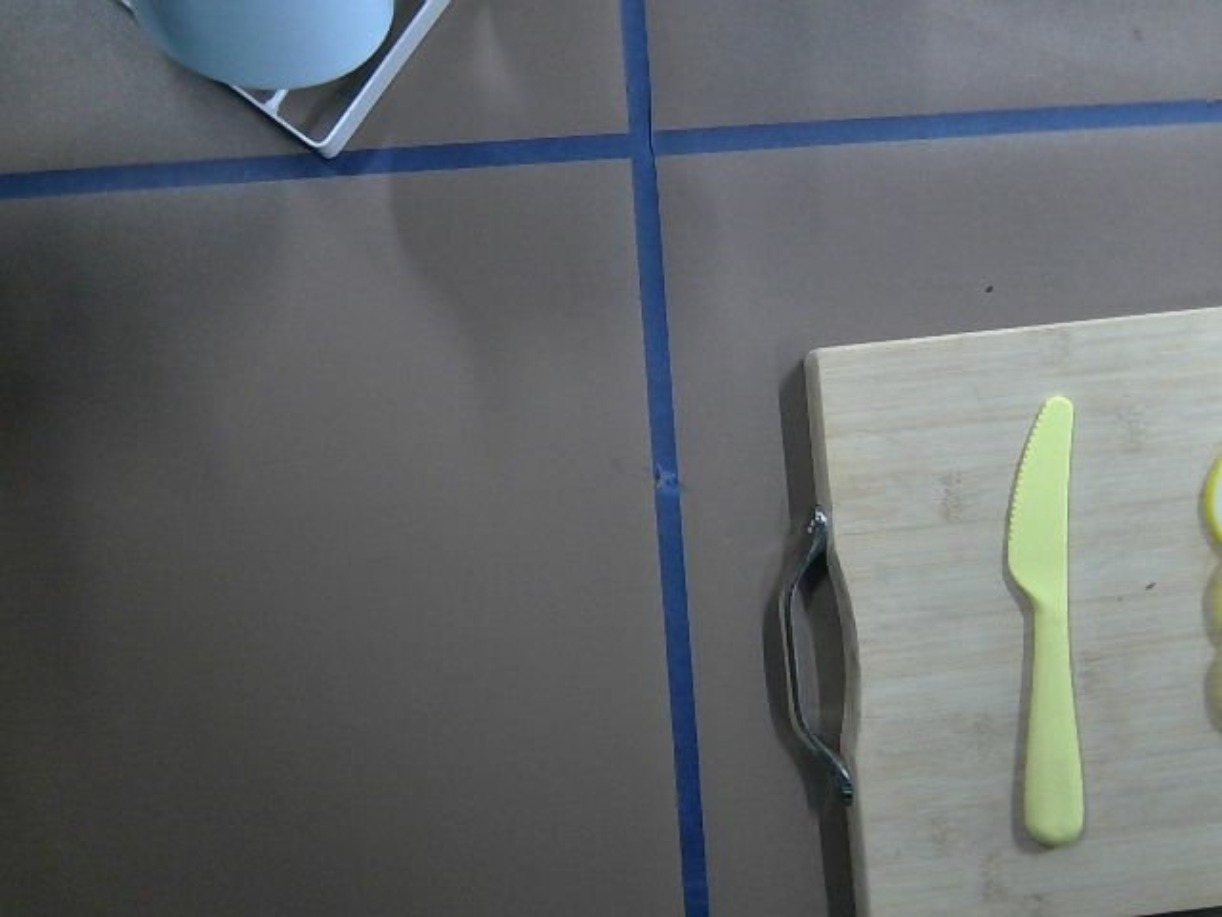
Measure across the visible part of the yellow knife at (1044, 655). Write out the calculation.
Actual size ≈ 16.4 cm
Edge pixels: (1037, 417), (1050, 845)
Size in pixels = √((1050 − 1037)² + (845 − 417)²) = 428 px
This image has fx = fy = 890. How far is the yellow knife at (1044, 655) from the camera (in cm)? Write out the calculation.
Depth = focal length × actual size / size in pixels = 890 × 16.4 / 428 = 34.1 cm
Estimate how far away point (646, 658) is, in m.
0.350
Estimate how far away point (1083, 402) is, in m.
0.341
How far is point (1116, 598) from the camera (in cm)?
34.2
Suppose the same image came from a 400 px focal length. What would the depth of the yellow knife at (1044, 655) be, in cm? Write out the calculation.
Depth = focal length × actual size / size in pixels = 400 × 16.4 / 428 = 15.3 cm
